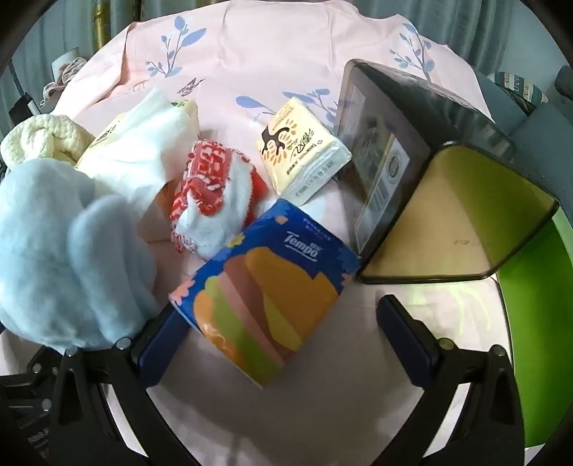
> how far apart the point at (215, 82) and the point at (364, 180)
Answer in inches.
11.7
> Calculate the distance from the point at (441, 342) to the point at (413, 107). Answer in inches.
3.6
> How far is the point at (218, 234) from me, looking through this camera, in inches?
4.0
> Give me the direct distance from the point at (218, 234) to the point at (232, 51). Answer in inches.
18.7
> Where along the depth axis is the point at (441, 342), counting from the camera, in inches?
2.5
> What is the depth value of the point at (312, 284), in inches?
3.4
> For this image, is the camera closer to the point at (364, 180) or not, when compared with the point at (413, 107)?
Nope
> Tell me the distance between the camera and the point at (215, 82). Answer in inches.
10.4
